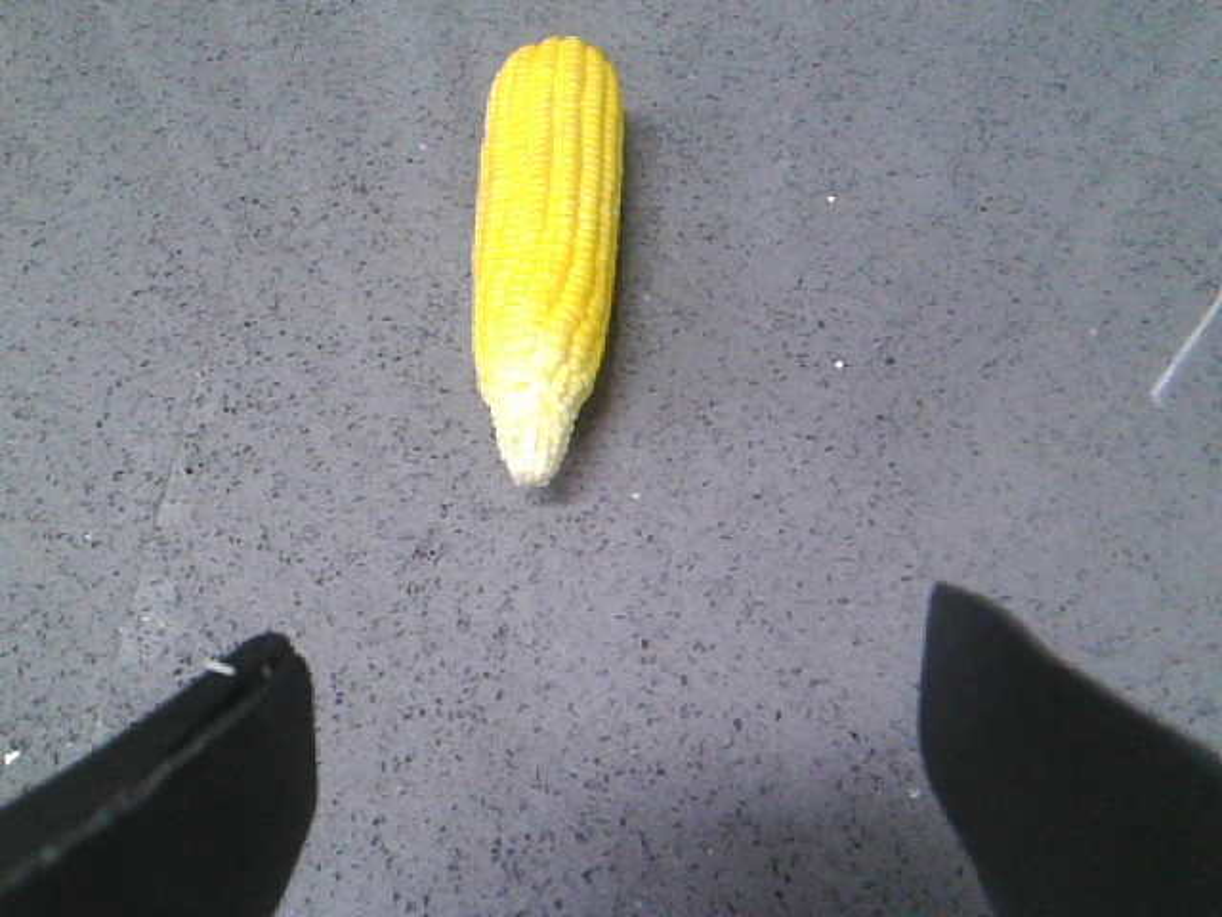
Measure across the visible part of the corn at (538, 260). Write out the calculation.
Physical size ≈ 4.5 cm
Opposite edges: (474, 256), (613, 266)
Size in pixels = √((613 - 474)² + (266 - 256)²) = 139 px
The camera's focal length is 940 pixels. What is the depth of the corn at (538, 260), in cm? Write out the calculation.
Distance from the camera = focal length × physical size / size in pixels = 940 × 4.5 / 139 = 30.4 cm
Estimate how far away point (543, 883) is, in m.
0.236
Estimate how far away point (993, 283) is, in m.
0.344
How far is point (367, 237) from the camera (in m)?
0.359
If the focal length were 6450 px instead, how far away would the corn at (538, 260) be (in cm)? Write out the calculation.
Distance from the camera = focal length × physical size / size in pixels = 6450 × 4.5 / 139 = 208.8 cm
